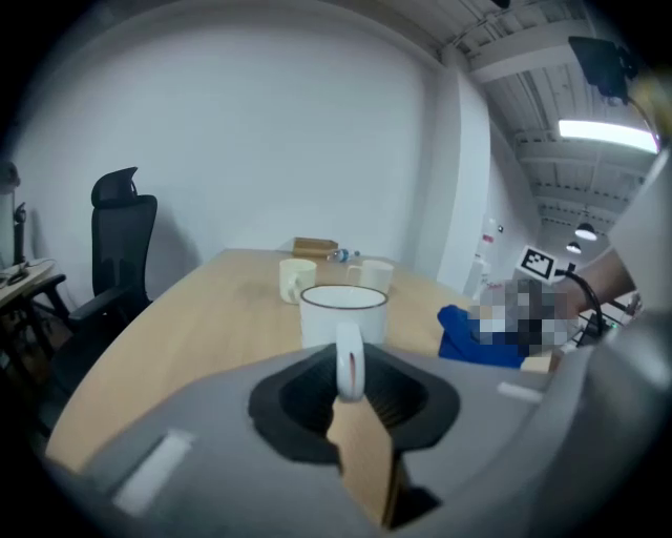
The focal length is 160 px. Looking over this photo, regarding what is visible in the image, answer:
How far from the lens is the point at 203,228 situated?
0.652 metres

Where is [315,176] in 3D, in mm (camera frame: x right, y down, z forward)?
(-132, -492, 771)

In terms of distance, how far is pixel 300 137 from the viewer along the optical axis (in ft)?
2.214

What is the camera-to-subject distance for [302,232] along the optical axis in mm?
848

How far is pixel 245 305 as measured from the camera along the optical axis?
0.310m

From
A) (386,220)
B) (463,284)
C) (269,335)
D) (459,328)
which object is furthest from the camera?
(463,284)

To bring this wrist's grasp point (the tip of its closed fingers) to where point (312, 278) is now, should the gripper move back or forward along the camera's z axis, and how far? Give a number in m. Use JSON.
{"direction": "forward", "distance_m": 0.253}

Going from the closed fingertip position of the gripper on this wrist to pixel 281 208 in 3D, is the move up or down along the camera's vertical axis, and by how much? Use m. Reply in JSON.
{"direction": "up", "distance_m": 0.364}

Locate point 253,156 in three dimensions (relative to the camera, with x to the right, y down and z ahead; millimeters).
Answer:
(-432, -559, 634)

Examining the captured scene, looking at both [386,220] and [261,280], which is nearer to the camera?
[261,280]

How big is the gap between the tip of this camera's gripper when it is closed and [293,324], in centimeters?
20.7

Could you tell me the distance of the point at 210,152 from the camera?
545 millimetres

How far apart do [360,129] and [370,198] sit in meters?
0.422

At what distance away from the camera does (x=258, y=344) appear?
0.220 metres

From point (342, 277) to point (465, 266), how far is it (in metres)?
1.146

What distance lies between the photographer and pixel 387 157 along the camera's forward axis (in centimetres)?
85.8

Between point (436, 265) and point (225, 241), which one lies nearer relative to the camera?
point (225, 241)

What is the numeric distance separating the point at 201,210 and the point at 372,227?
0.972 m

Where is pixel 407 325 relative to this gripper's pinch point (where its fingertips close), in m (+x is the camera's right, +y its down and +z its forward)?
(0.145, 0.076, 0.220)

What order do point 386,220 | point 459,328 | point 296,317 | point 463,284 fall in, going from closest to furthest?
point 459,328 → point 296,317 → point 386,220 → point 463,284

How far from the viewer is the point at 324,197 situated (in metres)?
0.824

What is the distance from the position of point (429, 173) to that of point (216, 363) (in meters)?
1.451

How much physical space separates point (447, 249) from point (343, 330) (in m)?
1.137

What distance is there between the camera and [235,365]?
0.172 m

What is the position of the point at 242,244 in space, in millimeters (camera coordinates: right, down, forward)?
(-520, -125, 755)

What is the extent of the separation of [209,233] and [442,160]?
154.9 centimetres
